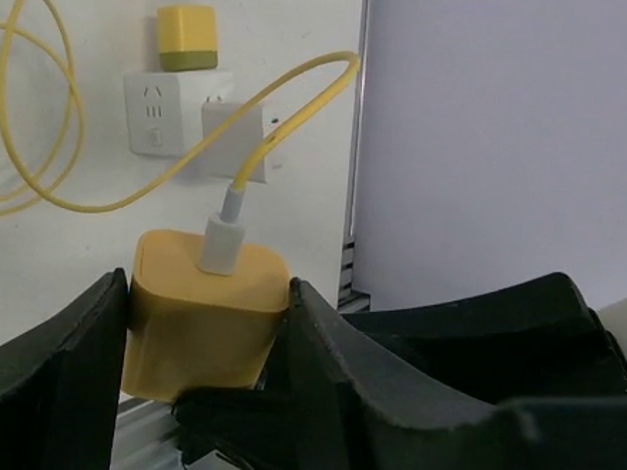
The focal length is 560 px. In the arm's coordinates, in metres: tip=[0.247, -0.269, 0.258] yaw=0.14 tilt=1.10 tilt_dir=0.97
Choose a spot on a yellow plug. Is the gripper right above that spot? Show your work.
Yellow plug: pixel (204, 326)
Where the gripper would land: (211, 289)
Offset right in the image ≈ -0.004 m
Offset up in the image ≈ -0.008 m
Image right, in the arm's axes = (cos(yaw), sin(yaw)) = (cos(0.14), sin(0.14)) = (0.990, 0.140)
Image up, in the arm's axes = (-sin(yaw), cos(yaw)) = (-0.140, 0.990)
Move = offset right × image right + offset up × image up = -0.004 × (0.990, 0.140) + (-0.008) × (-0.140, 0.990) = (-0.003, -0.008) m
New position = tip + move = (0.247, -0.269) + (-0.003, -0.008) = (0.244, -0.277) m
Length of the move = √((-0.003)² + (-0.008)²) = 0.009 m
Lined up (within 0.02 m)? 0.009 < 0.02, so yes
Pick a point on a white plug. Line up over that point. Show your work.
White plug: pixel (164, 101)
Where the gripper would land: (211, 289)
Offset right in the image ≈ 0.182 m (measured in the arm's xy plane; from this camera angle, the point appears left of the landing spot)
Offset up in the image ≈ 0.062 m
Image right, in the arm's axes = (cos(yaw), sin(yaw)) = (cos(0.14), sin(0.14)) = (0.990, 0.140)
Image up, in the arm's axes = (-sin(yaw), cos(yaw)) = (-0.140, 0.990)
Move = offset right × image right + offset up × image up = 0.182 × (0.990, 0.140) + 0.062 × (-0.140, 0.990) = (0.172, 0.087) m
New position = tip + move = (0.247, -0.269) + (0.172, 0.087) = (0.419, -0.182) m
Length of the move = √(0.172² + 0.087²) = 0.193 m
Lined up before moving (within 0.02 m)? 0.193 ≥ 0.02, so no
